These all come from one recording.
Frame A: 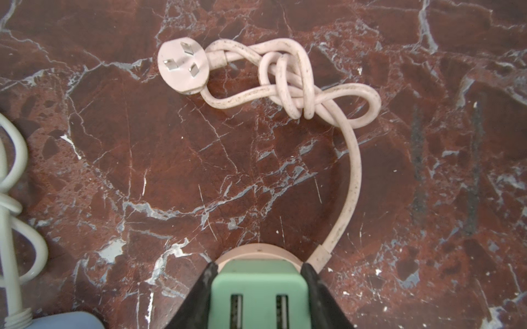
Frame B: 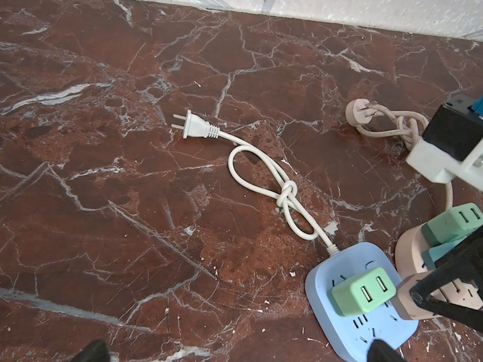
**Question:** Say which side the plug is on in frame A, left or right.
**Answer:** left

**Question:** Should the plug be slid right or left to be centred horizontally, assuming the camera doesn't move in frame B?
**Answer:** left

